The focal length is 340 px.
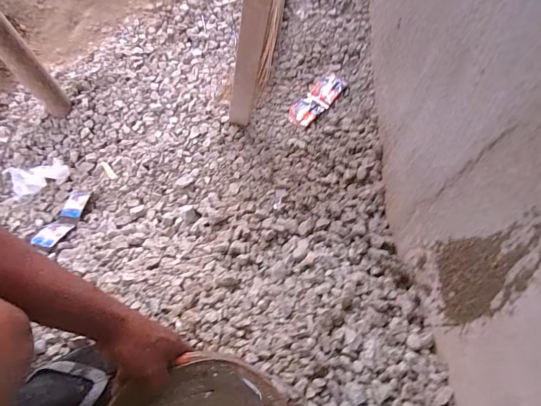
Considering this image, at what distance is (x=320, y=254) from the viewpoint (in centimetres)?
80.2

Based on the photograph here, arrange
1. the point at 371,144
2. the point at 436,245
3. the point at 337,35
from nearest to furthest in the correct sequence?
1. the point at 436,245
2. the point at 371,144
3. the point at 337,35

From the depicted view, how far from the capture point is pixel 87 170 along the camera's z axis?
3.442ft

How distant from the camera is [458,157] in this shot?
58.9cm

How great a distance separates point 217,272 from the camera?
2.534 ft

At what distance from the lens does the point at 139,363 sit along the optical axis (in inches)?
15.19

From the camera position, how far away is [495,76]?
0.502 m

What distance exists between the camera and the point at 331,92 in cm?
117.7

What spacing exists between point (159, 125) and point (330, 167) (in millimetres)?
571

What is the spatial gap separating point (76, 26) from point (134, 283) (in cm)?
115.6

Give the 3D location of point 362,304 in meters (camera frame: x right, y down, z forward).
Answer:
(0.188, 0.207, 0.698)

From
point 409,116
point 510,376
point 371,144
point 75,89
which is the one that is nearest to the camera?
point 510,376

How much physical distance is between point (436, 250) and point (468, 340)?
168 mm

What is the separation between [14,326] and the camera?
0.293 m

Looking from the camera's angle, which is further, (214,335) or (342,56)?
(342,56)

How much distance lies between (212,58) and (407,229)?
95.9 cm

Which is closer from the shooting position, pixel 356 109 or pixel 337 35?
pixel 356 109

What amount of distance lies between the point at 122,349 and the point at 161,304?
12.54 inches

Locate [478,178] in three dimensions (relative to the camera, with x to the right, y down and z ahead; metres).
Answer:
(0.322, -0.039, 0.531)

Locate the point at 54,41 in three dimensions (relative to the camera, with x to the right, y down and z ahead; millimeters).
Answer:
(-812, -605, 1286)

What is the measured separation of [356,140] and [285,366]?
69.8 centimetres

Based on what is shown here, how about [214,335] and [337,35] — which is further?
[337,35]

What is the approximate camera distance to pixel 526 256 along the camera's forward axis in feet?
1.372
